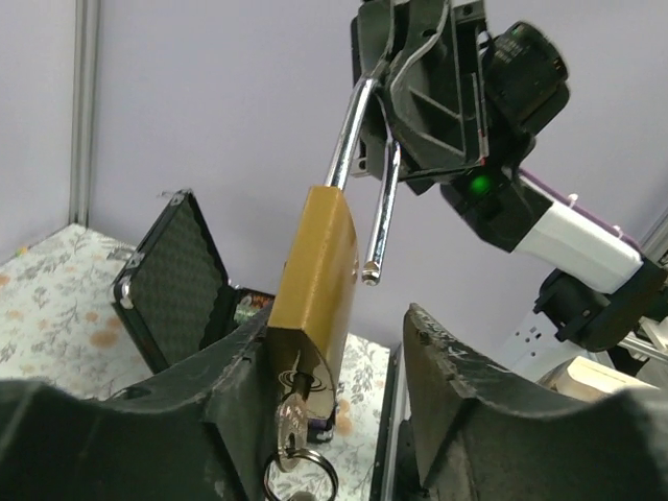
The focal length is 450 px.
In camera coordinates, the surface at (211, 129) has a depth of 0.834 m.
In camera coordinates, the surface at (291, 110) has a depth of 0.791 m.
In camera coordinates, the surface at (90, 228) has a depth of 0.980 m.
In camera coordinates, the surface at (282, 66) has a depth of 0.760 m.
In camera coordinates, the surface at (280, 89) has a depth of 0.778 m.
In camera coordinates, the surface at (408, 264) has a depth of 0.883 m.
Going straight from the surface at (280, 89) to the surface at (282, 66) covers 0.038 m.
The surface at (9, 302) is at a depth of 0.727 m.
